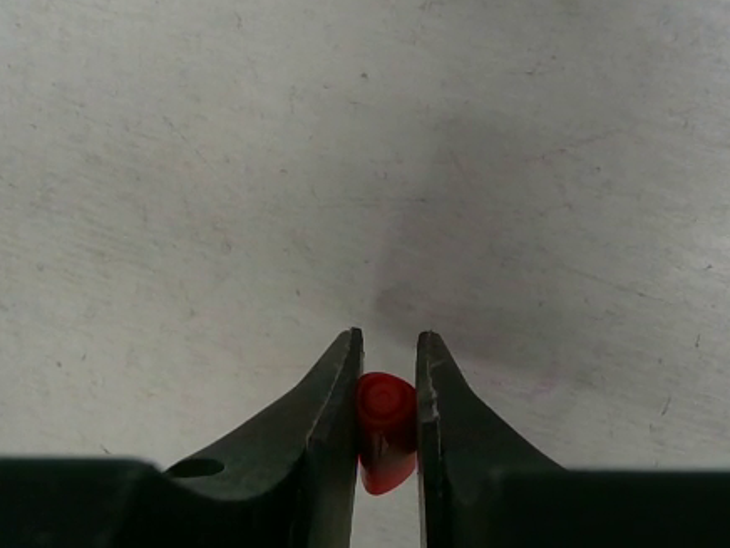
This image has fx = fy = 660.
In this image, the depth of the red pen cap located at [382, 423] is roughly 12cm.
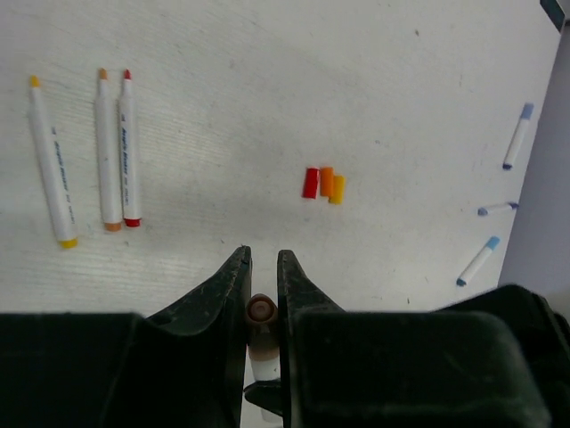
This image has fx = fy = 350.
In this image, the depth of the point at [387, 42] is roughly 39cm.
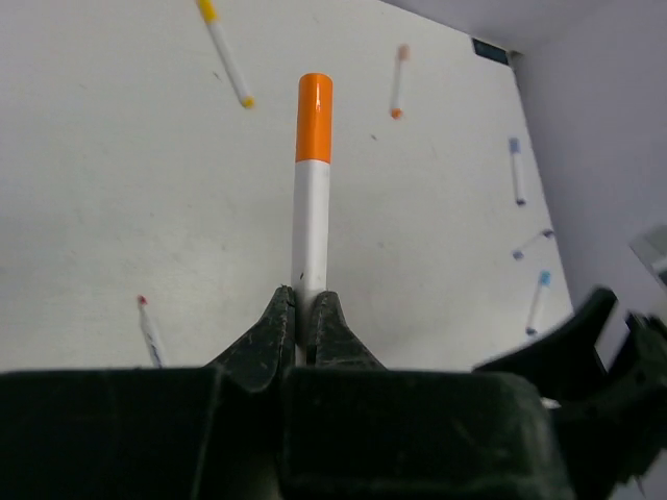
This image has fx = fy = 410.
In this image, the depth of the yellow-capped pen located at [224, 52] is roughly 43cm.
